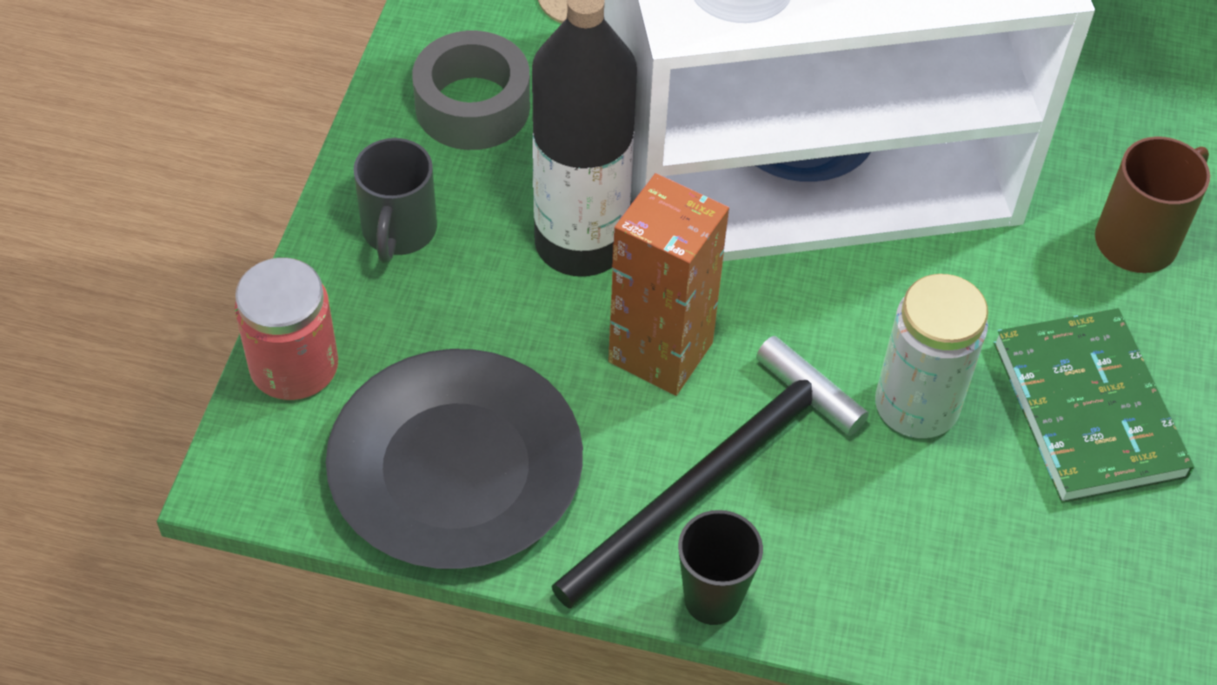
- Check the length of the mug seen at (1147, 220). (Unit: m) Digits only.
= 0.13
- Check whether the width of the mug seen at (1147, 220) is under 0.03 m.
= no
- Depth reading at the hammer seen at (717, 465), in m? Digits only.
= 1.58
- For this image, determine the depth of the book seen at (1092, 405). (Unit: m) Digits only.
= 1.63
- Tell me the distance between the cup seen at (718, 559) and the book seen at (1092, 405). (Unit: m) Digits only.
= 0.37
